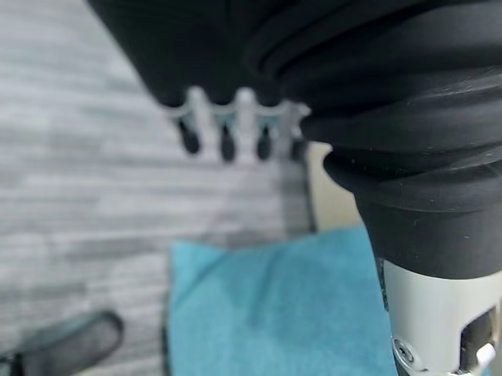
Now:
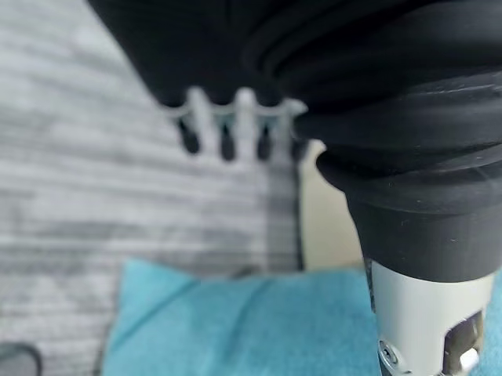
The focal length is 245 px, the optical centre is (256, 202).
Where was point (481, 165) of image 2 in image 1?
on the gripper
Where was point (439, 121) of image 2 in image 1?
on the gripper
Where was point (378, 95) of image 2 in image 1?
on the gripper
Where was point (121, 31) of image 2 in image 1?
on the gripper
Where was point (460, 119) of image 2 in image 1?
on the gripper
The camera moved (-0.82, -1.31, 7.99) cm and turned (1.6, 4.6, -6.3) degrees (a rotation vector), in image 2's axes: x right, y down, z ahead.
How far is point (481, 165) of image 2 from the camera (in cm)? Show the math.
Same point in image 1: it moves with the camera, so can't triangulate
Estimated depth ~ 6.0 cm
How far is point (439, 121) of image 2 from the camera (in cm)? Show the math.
Same point in image 1: it moves with the camera, so can't triangulate
Estimated depth ~ 5.3 cm
